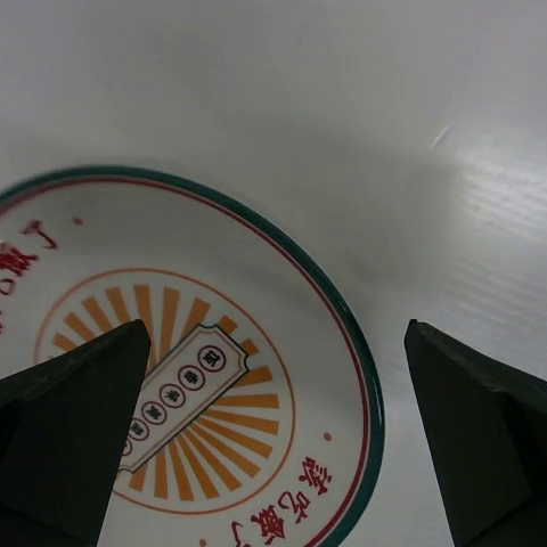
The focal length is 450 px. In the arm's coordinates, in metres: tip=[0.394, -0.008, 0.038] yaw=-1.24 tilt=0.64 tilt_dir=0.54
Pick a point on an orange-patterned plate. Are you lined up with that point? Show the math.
Orange-patterned plate: at (253, 447)
Going straight down, the gripper lands at: (288, 301)
Gap right in the picture: about -0.018 m
Gap up in the picture: about -0.071 m
Picture right, in the arm's axes = (cos(yaw), sin(yaw)) = (cos(-1.24), sin(-1.24)) = (0.325, -0.946)
Picture up, in the arm's axes = (-sin(yaw), cos(yaw)) = (0.946, 0.325)
Move = gap right * picture right + gap up * picture up = -0.018 * (0.325, -0.946) + (-0.071) * (0.946, 0.325) = (-0.073, -0.006) m
Target = tip + move = (0.394, -0.008) + (-0.073, -0.006) = (0.321, -0.014) m
Distance to move = sqrt((-0.073)^2 + (-0.006)^2) = 0.073 m
Lined up (within 0.02 m)? 0.073 >= 0.02, so no
